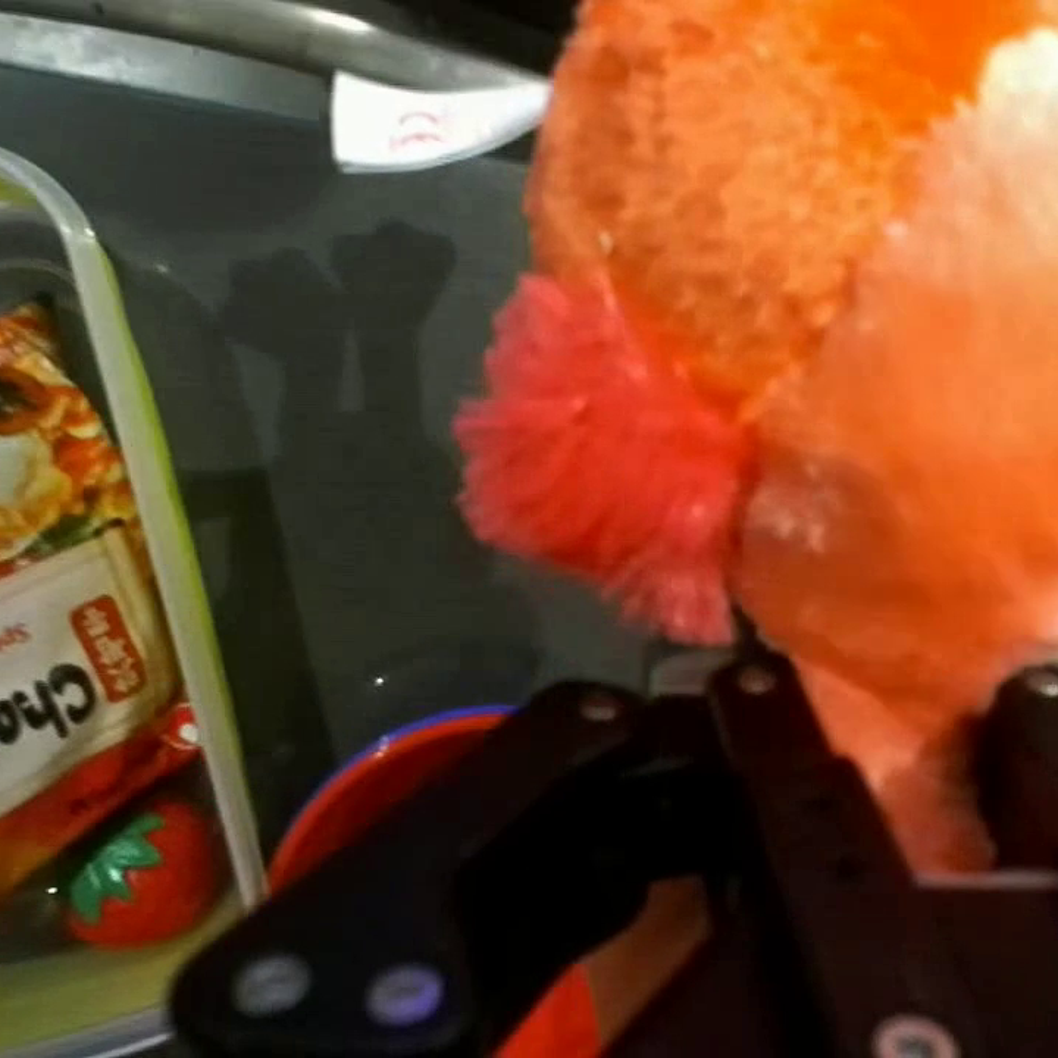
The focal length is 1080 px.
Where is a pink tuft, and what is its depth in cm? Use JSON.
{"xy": [606, 453], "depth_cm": 12.1}
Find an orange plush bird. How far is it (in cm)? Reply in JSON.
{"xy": [841, 416], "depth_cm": 11.4}
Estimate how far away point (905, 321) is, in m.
0.111
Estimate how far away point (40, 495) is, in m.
0.285
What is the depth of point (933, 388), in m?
0.111
